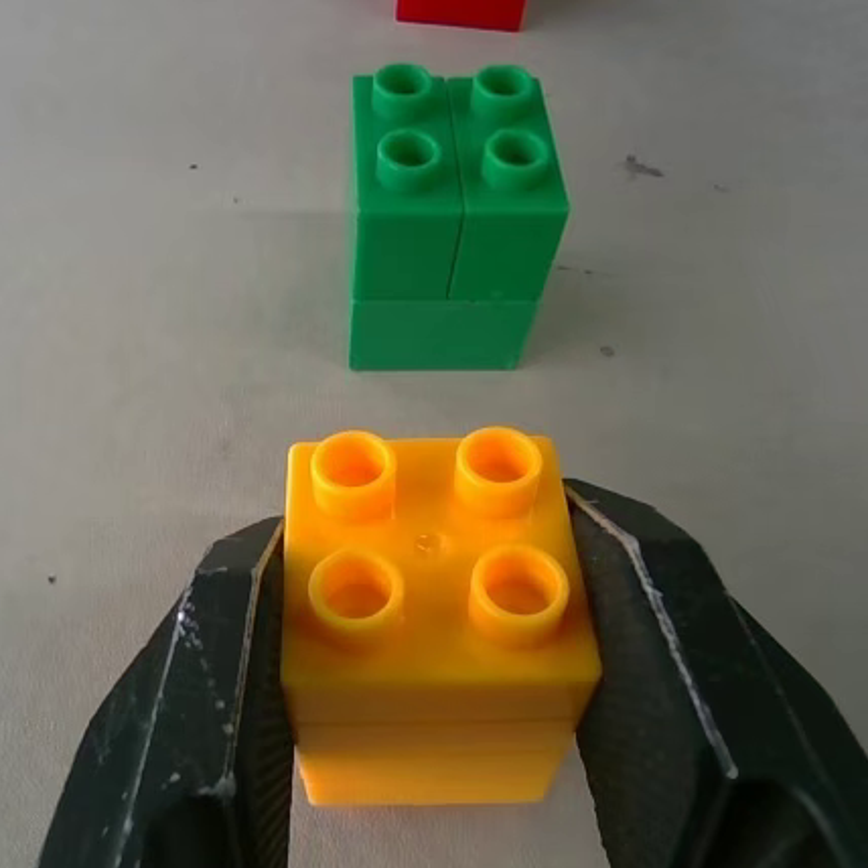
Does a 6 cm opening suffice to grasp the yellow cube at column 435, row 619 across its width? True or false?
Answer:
true
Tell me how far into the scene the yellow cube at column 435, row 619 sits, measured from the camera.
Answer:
Estimated at 3.2 in.
